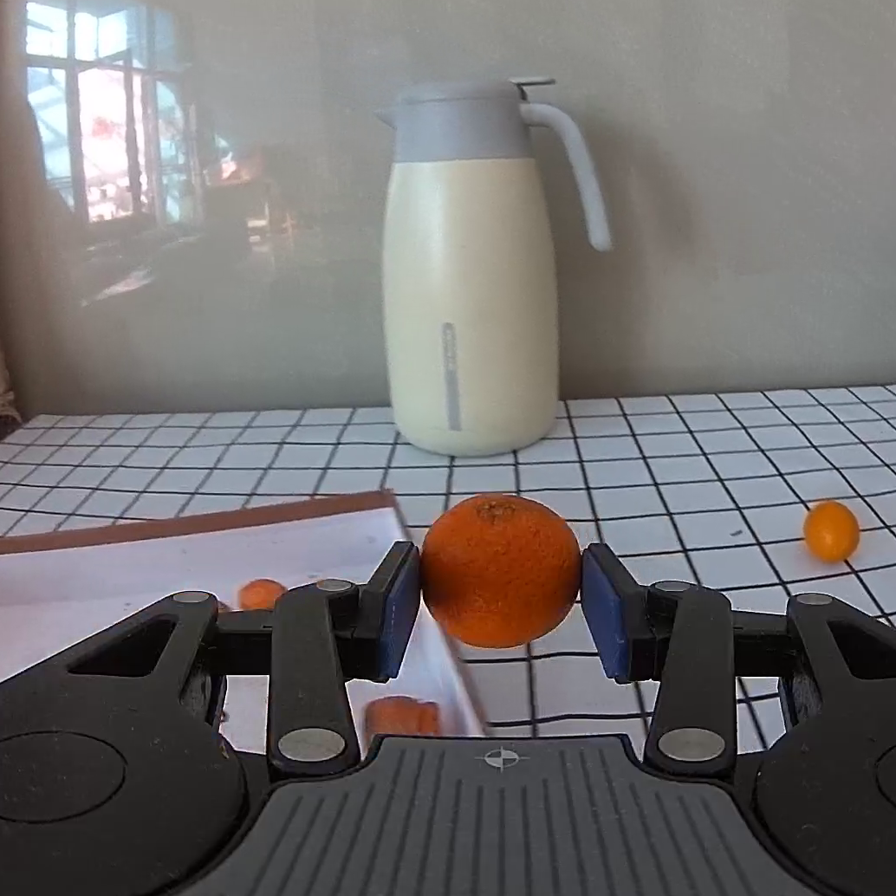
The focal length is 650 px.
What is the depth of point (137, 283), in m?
0.58
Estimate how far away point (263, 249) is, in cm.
57.6
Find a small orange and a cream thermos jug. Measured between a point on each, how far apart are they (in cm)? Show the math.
Small orange: pixel (832, 529), depth ≈ 32.9 cm
Cream thermos jug: pixel (466, 235), depth ≈ 43.4 cm
Offset across the image ≈ 28.1 cm
Depth offset = 43.4 - 32.9 = 10.5 cm
Distance = sqrt(offset across the image^2 + depth offset^2) = sqrt(28.1^2 + 10.5^2) = 30.0 cm
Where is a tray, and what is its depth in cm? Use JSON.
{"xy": [4, 603], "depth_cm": 29.1}
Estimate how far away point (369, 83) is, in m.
0.52
